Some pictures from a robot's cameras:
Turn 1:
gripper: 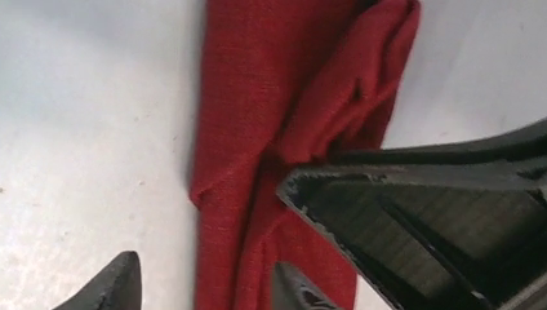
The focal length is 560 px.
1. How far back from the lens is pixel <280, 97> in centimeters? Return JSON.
{"value_cm": 20.8}
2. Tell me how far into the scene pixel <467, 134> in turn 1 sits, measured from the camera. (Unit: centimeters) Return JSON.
{"value_cm": 32.8}
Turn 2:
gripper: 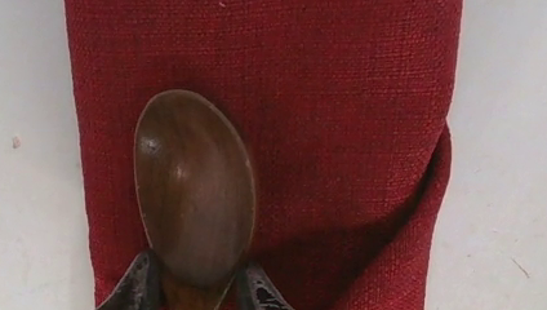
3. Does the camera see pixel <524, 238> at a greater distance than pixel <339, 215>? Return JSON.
{"value": true}
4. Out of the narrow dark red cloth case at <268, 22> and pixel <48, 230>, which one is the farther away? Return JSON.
{"value": "pixel <48, 230>"}
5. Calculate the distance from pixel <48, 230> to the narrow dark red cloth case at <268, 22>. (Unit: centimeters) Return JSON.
{"value_cm": 8.9}
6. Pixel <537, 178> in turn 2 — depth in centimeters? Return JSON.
{"value_cm": 15.8}
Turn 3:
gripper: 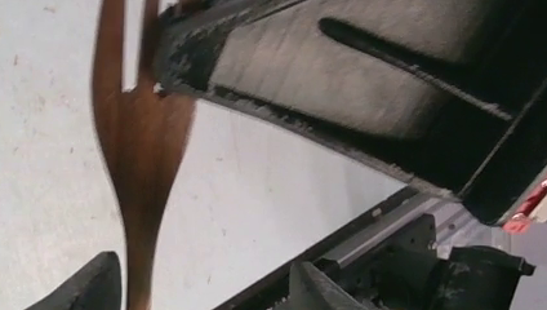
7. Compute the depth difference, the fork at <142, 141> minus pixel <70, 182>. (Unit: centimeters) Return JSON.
{"value_cm": -21.7}
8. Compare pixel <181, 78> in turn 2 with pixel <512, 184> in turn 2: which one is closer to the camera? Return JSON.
{"value": "pixel <181, 78> in turn 2"}
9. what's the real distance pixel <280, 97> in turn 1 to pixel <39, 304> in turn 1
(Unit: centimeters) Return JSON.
{"value_cm": 11.4}
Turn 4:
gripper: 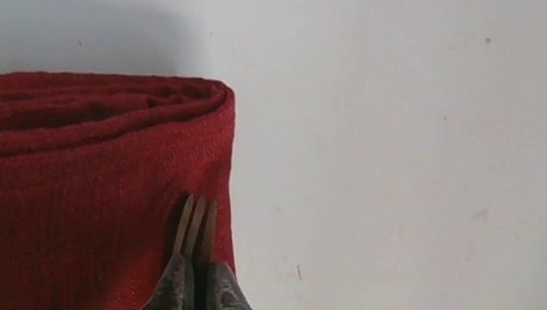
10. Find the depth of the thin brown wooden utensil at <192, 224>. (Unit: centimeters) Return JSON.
{"value_cm": 14.0}
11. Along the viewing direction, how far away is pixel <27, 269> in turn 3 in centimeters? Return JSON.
{"value_cm": 32.2}
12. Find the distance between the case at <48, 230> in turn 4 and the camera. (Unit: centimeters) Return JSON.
{"value_cm": 11.7}
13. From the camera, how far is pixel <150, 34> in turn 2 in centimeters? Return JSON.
{"value_cm": 12.2}
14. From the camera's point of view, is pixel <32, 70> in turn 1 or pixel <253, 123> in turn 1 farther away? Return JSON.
{"value": "pixel <253, 123> in turn 1"}
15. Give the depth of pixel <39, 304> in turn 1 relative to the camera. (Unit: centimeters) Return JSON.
{"value_cm": 18.4}
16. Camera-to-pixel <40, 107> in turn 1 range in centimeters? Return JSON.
{"value_cm": 16.5}
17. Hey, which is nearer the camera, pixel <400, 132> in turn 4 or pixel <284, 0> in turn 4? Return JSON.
{"value": "pixel <284, 0> in turn 4"}
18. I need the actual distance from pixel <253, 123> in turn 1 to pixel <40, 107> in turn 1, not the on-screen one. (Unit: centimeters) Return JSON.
{"value_cm": 7.5}
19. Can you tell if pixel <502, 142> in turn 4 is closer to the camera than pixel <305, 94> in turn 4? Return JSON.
{"value": false}
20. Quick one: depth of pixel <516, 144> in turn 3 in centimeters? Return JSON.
{"value_cm": 13.3}
